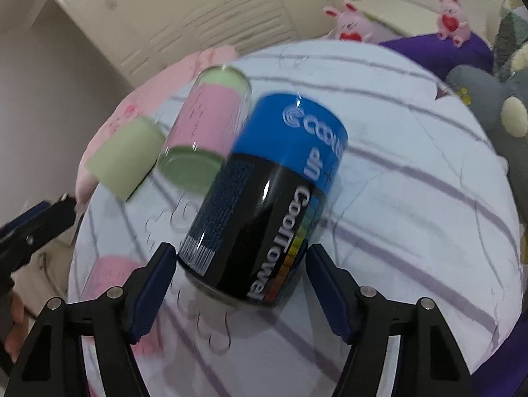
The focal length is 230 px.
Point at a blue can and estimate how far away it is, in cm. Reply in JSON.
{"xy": [245, 245], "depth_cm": 9.6}
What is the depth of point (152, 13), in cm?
137.6
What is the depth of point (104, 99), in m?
2.705
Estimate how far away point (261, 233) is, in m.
0.097
